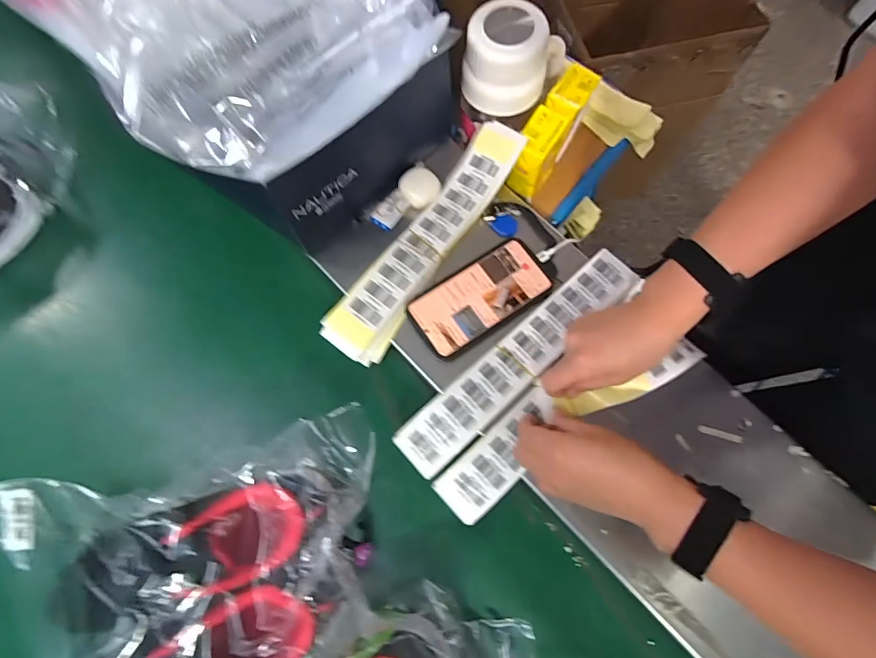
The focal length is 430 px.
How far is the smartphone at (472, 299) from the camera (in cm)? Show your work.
Edges: (421, 335), (538, 259)
True span across the view ≈ 15.9 cm
Span in the image = √((538 - 421)² + (335 - 259)²) = 140 px
Distance = focal length × true span / span in the image = 430 × 15.9 / 140 = 48.8 cm
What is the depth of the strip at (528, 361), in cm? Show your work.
Edges: (408, 461), (621, 261)
True span across the view ≈ 31.3 cm
Span in the image = √((621 - 408)² + (461 - 261)²) = 292 px
Distance = focal length × true span / span in the image = 430 × 31.3 / 292 = 46.1 cm
